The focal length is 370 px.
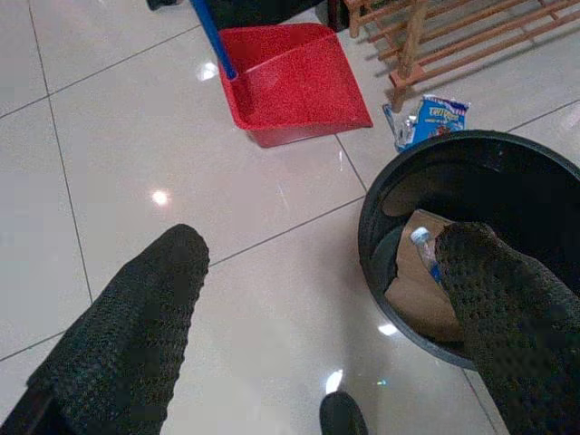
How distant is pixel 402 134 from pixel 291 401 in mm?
522

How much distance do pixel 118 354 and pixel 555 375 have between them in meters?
0.075

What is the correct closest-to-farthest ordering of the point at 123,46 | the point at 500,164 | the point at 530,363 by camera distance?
the point at 530,363
the point at 500,164
the point at 123,46

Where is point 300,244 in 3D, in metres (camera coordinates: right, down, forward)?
(0.013, 0.050, 0.696)

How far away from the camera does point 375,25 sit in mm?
792

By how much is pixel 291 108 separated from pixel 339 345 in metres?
0.476

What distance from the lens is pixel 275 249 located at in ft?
2.301

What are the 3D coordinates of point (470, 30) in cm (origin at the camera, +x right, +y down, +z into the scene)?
(36.3, -38.4, 74.6)

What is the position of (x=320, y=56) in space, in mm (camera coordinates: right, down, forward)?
(58, -344, 782)

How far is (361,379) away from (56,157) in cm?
81.1

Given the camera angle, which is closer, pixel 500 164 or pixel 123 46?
pixel 500 164

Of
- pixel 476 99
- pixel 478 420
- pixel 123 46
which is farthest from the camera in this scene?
pixel 123 46

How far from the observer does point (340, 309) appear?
2.134ft

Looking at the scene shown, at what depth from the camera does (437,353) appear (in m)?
0.386

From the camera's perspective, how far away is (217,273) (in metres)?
0.705

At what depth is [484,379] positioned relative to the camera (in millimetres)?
82

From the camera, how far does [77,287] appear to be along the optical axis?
748mm

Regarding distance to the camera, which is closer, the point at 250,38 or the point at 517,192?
the point at 517,192

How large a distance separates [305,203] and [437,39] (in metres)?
0.437

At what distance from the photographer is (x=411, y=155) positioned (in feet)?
1.407

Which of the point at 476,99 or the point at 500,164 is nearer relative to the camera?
the point at 500,164

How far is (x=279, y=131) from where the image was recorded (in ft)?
2.269

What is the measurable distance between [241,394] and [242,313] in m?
0.138
